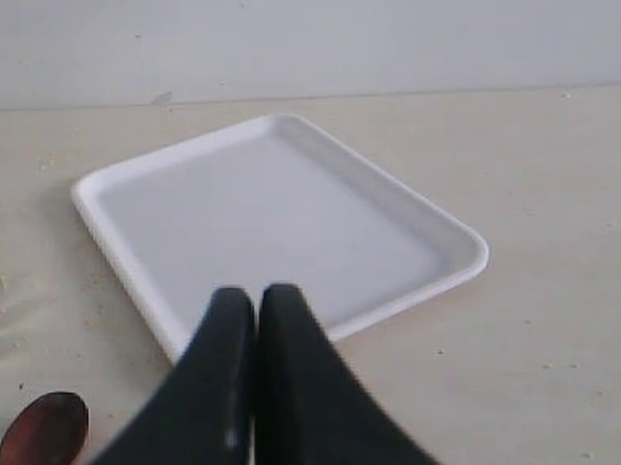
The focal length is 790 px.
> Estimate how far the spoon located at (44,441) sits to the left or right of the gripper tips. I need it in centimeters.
left by 9.9
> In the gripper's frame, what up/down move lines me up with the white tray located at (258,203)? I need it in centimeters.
down by 16.9
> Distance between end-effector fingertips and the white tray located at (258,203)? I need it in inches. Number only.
17.0
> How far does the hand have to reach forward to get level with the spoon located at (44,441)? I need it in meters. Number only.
0.201
